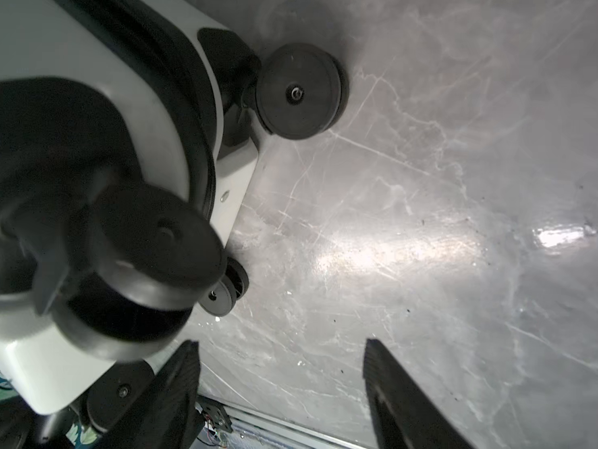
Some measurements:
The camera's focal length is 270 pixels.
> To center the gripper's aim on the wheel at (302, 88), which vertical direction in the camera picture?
up
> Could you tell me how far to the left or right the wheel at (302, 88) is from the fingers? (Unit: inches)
0.8 in to the right
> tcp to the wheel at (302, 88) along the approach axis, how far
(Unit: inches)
5.2 in
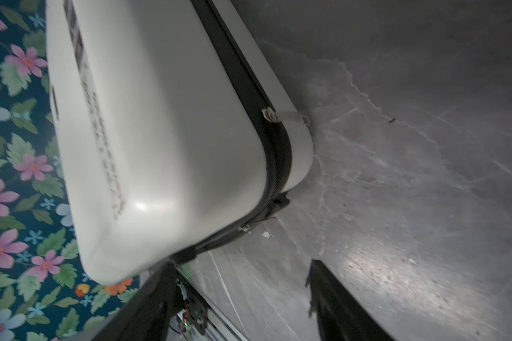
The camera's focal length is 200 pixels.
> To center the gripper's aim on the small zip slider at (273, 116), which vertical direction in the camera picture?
up
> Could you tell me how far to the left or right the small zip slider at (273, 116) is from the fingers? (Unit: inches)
1.3 in to the right
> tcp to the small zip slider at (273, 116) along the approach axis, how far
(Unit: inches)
4.3 in
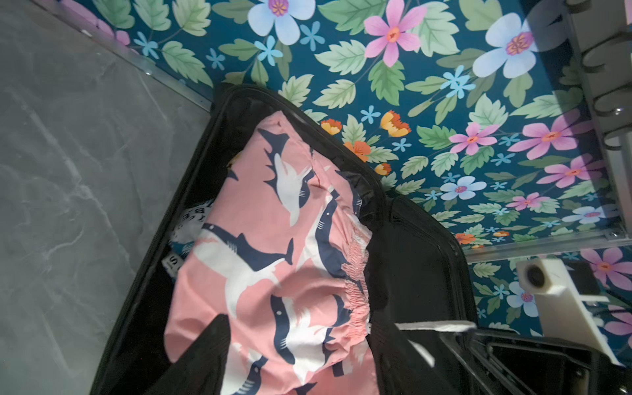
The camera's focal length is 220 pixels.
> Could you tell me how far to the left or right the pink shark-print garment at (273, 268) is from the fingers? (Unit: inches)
1.2 in to the left
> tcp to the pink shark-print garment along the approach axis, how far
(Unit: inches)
4.5 in
